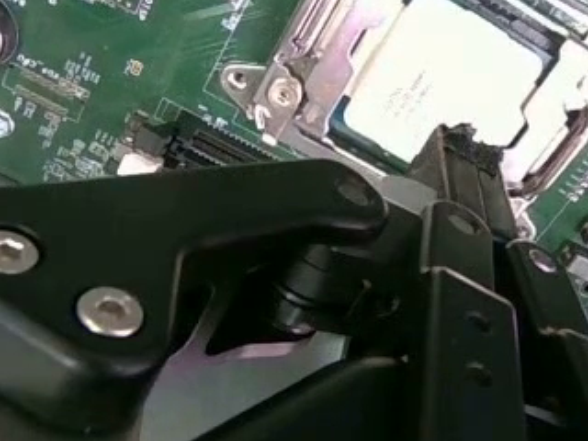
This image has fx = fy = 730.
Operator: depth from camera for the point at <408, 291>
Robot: 105 mm.
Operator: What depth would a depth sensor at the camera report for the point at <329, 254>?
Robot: 109 mm.
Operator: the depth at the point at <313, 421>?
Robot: 79 mm.
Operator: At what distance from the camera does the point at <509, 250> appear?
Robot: 125 mm.
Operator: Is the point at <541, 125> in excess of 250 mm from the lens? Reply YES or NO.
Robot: NO.
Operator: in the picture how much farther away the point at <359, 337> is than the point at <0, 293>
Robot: 37 mm.
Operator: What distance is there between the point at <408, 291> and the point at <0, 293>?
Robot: 54 mm.
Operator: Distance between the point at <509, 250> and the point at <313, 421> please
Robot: 61 mm.
